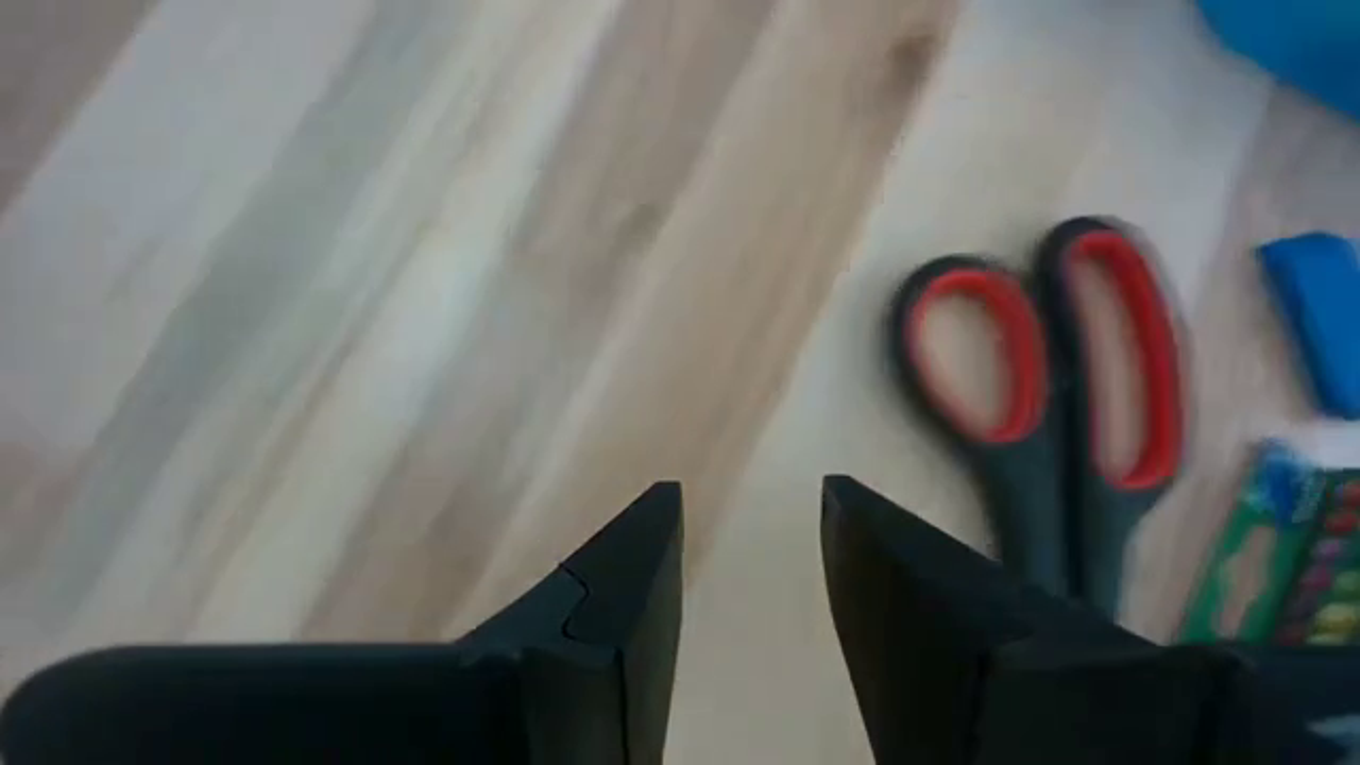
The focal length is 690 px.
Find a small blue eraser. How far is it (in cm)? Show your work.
Pixel: (1310, 264)
Edges: (1309, 234), (1309, 381)
Span in pixels = 381 − 234 = 147 px
Actual span ≈ 4.2 cm
Depth = focal length × actual span ÷ span in pixels = 690 × 4.2 ÷ 147 = 19.7 cm
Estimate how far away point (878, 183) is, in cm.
18.4
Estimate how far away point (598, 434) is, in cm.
16.6
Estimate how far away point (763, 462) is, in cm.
17.0
